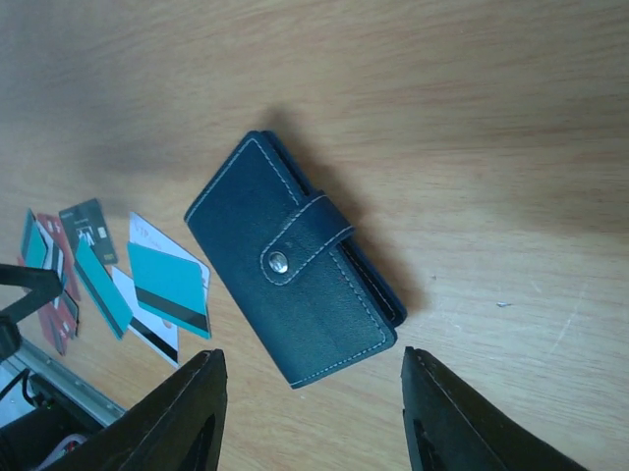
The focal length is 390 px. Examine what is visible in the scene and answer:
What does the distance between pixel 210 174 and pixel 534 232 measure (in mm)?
154

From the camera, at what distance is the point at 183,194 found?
22.7 cm

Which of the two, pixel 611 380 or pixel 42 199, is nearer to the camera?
pixel 611 380

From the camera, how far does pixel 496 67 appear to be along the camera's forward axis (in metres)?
0.115

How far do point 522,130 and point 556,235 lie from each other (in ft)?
0.113

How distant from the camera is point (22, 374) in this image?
1.822 feet

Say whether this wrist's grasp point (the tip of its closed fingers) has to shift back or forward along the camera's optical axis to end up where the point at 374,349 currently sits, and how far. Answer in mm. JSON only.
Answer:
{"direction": "forward", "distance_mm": 55}

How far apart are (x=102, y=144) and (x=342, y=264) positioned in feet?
0.693

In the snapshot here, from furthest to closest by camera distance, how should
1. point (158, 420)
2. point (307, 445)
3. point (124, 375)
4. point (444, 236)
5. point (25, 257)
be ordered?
point (25, 257)
point (124, 375)
point (307, 445)
point (444, 236)
point (158, 420)

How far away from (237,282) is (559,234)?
13.4 centimetres

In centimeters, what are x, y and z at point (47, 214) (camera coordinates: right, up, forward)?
(-25.3, 1.8, 36.6)

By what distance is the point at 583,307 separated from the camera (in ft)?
0.392

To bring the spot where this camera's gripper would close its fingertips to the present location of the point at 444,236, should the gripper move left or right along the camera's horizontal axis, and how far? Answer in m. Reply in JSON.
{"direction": "right", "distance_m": 0.048}

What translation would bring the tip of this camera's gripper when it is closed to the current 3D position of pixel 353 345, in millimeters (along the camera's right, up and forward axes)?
(16, -12, 60)

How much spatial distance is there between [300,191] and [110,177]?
183 mm

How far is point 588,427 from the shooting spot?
0.128 m

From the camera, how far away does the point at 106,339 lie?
1.187 feet

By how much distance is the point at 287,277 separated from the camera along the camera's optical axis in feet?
0.532

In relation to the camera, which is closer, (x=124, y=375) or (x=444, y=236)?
(x=444, y=236)

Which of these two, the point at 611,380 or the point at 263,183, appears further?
the point at 263,183

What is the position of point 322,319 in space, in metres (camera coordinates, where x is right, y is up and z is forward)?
(0.005, -0.036, 0.161)

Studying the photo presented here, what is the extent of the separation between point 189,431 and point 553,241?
11.5 cm

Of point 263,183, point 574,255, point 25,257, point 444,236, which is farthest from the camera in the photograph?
point 25,257

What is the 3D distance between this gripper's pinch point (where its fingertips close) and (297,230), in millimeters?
69

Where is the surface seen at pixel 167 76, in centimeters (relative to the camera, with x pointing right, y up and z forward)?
(-7.8, 8.4, 20.7)

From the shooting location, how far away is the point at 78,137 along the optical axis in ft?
0.943

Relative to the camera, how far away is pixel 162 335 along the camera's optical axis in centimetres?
28.9
